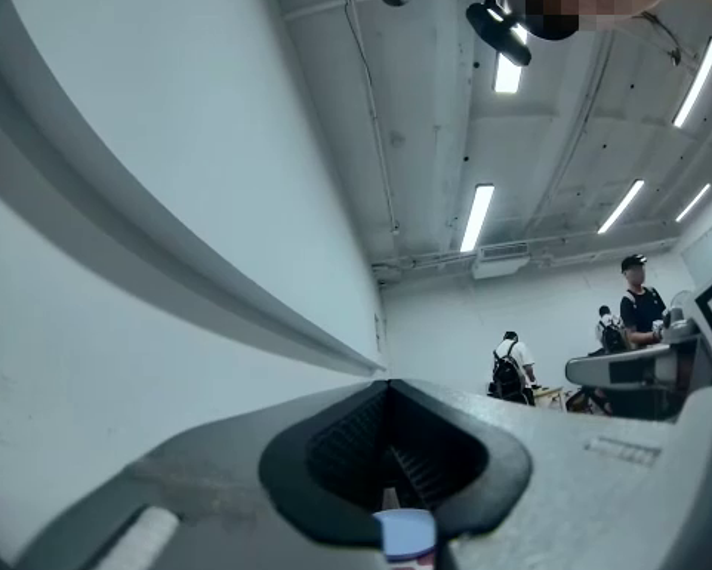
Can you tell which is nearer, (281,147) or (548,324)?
(281,147)

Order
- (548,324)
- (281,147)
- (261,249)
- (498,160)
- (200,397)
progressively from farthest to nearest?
(548,324) → (498,160) → (281,147) → (261,249) → (200,397)

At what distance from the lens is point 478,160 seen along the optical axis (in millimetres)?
2170

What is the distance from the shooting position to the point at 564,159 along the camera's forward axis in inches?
73.90

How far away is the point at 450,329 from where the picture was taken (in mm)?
3597

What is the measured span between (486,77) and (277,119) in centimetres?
197.2

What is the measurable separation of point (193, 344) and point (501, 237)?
4327 millimetres

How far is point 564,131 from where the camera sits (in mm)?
1610

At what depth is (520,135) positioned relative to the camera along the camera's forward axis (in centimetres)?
180.2

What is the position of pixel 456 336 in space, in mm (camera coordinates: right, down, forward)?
(1686, 907, 3517)

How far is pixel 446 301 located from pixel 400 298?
2.776ft

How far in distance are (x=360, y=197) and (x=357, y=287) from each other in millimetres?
1019

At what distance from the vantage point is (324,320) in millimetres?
1249

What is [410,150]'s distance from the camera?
6.610 ft

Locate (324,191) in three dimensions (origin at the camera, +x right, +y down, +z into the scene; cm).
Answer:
(-24.4, -70.0, 159.0)

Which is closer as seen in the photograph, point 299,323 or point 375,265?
point 299,323

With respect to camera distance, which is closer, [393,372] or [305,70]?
[305,70]

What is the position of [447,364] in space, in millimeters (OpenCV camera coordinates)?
(1466, 1330, 3365)

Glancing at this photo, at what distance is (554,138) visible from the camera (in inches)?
68.21

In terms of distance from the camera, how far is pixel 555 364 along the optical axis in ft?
9.214

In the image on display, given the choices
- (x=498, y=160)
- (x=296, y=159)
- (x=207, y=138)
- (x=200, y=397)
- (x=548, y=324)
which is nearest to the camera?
(x=207, y=138)

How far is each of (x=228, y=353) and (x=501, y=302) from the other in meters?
4.130

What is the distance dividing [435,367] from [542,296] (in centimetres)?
241.0
